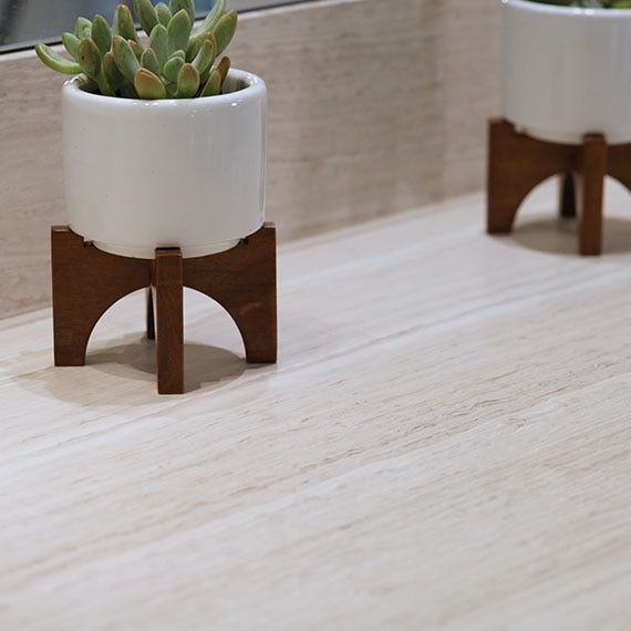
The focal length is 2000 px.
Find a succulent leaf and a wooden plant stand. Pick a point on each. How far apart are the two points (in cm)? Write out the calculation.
Succulent leaf: pixel (125, 58), depth ≈ 106.3 cm
Wooden plant stand: pixel (165, 296), depth ≈ 107.9 cm
Offset in the image plane ≈ 12.8 cm
Depth offset = 107.9 - 106.3 = 1.6 cm
Total distance = sqrt(offset in the image plane^2 + depth offset^2) = sqrt(12.8^2 + 1.6^2) = 12.9 cm
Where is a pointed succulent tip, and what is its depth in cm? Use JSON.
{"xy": [57, 60], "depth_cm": 109.4}
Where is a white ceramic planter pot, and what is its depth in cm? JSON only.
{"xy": [166, 167], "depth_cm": 106.1}
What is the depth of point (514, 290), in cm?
126.6
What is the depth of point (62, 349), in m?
1.13
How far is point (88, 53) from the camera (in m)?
1.07
